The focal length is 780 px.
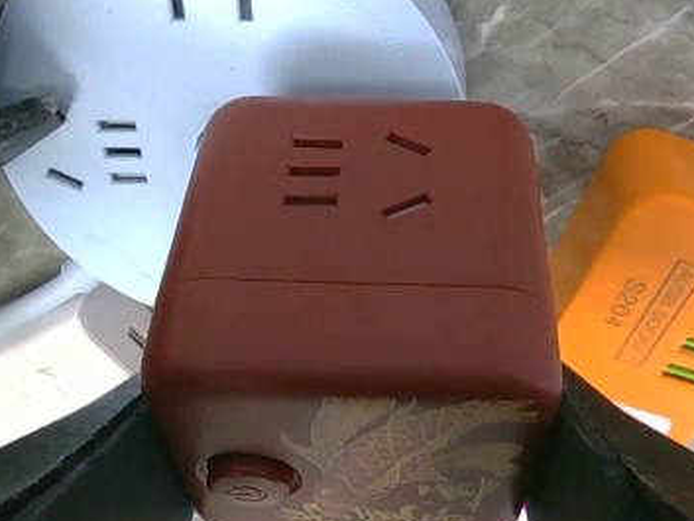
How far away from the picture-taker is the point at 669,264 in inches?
6.65

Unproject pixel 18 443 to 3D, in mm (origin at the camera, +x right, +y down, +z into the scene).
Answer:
(-40, 23, 97)

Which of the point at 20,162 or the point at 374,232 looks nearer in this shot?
the point at 374,232

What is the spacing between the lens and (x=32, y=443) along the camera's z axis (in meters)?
0.097

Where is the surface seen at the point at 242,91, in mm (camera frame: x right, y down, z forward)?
(-21, -34, 155)

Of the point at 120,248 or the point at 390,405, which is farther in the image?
the point at 120,248

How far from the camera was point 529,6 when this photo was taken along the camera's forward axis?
0.552 ft

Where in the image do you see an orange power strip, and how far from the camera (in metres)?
[687, 307], 0.174 metres

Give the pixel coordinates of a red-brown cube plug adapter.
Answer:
(350, 307)

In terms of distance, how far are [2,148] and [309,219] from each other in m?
0.070

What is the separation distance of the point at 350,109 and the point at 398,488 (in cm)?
6.2

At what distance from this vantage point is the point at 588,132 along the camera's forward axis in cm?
18.6

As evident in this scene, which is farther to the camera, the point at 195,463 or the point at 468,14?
the point at 468,14

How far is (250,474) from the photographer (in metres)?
0.113

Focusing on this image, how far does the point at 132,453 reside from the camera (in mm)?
102

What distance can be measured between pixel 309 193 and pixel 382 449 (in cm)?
3.9

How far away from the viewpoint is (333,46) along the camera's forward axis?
0.148m

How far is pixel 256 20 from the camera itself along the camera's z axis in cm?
14.6

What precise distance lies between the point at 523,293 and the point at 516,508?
4.0 centimetres
